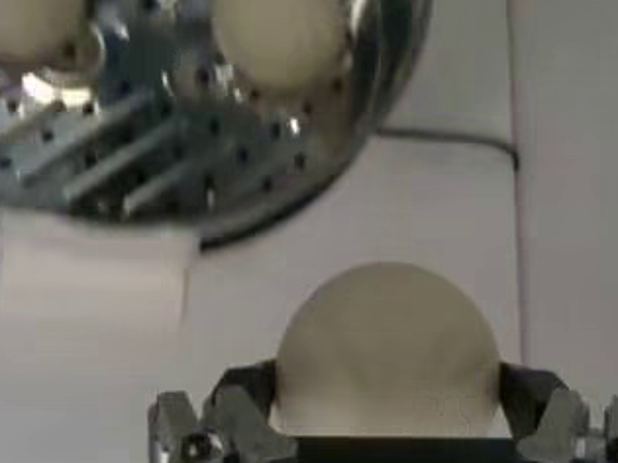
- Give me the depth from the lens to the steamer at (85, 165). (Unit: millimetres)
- Its depth is about 354 millimetres.
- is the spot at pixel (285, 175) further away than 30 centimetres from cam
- Yes.
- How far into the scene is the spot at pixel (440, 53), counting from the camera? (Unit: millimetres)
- Maybe 585 millimetres.
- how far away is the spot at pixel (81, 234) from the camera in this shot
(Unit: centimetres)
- 29.9 centimetres, roughly.
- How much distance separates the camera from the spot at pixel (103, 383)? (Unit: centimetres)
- 47.2 centimetres from the camera.
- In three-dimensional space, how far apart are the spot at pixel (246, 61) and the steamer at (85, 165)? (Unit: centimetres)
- About 10.4 centimetres.
